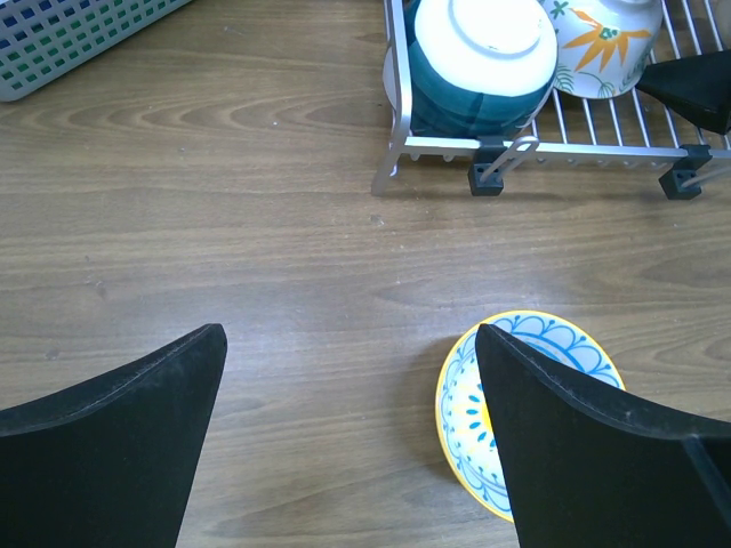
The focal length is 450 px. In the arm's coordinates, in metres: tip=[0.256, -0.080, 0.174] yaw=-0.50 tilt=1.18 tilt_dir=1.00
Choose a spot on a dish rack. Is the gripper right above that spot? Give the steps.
Dish rack: at (631, 131)
Spot straight below the gripper: (323, 377)
Gap right in the picture ≈ 0.265 m
Gap up in the picture ≈ 0.213 m
Picture right, in the arm's axes = (cos(yaw), sin(yaw)) = (cos(-0.50), sin(-0.50)) = (0.878, -0.479)
Picture up, in the arm's axes = (-sin(yaw), cos(yaw)) = (0.479, 0.878)
Move = gap right × picture right + gap up × picture up = 0.265 × (0.878, -0.479) + 0.213 × (0.479, 0.878) = (0.335, 0.060) m
New position = tip + move = (0.256, -0.080) + (0.335, 0.060) = (0.591, -0.020) m
Distance to move = √(0.335² + 0.060²) = 0.340 m
Lined up (within 0.02 m)? 0.340 ≥ 0.02, so no
